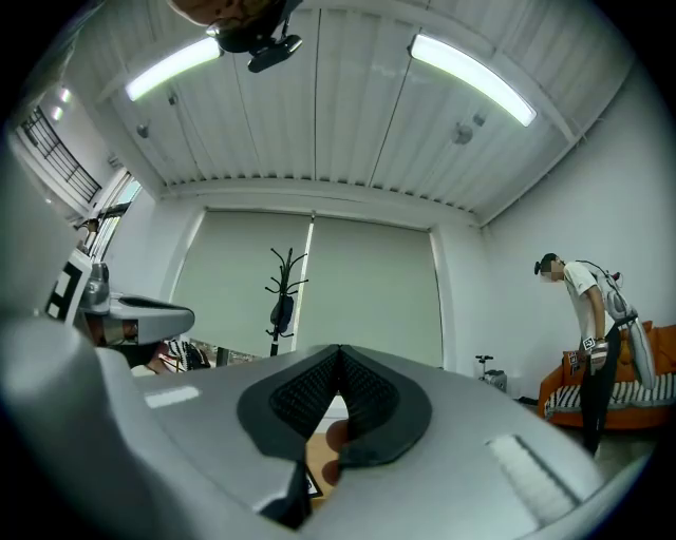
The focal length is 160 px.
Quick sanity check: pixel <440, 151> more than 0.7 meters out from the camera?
Yes.
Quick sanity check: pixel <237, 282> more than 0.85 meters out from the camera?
Yes.
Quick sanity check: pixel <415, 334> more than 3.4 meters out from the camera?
No.
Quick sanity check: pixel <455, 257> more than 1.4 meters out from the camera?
Yes.
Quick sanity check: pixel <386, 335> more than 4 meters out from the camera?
No.
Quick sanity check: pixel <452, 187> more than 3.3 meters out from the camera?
No.
